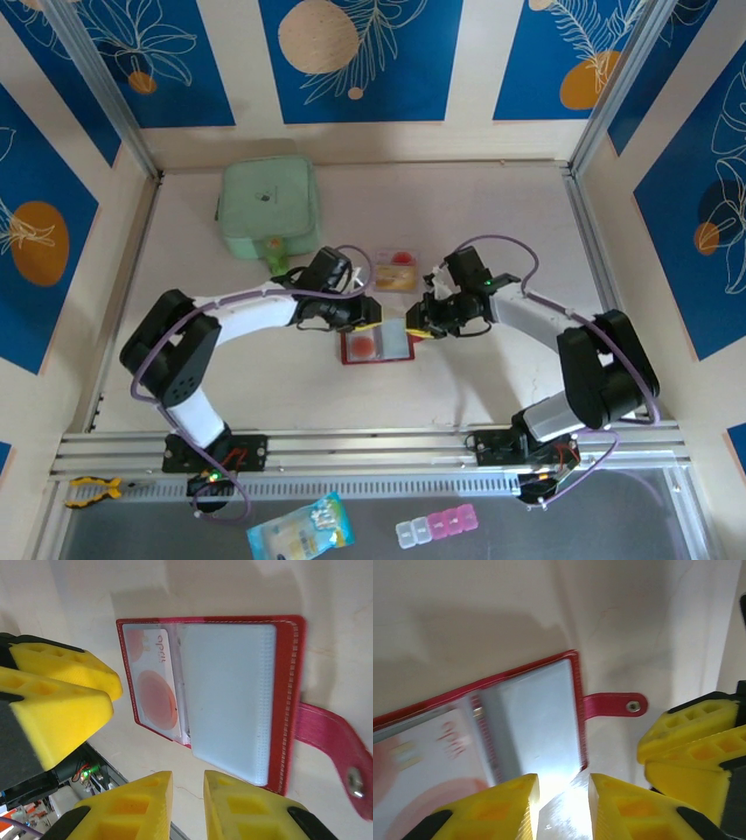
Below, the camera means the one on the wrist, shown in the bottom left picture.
[request] Which way should the end effector shift to line up with the whitish card at pixel (152, 688), left or right? Use a full sentence.
[reply] Horizontally, the whitish card at pixel (152, 688) is offset from the gripper to the left.
[request] Depth estimate for the whitish card at pixel (152, 688), please. Roughly is fine. Use a full sentence.
[reply] The distance between the lens and the whitish card at pixel (152, 688) is 19 cm.
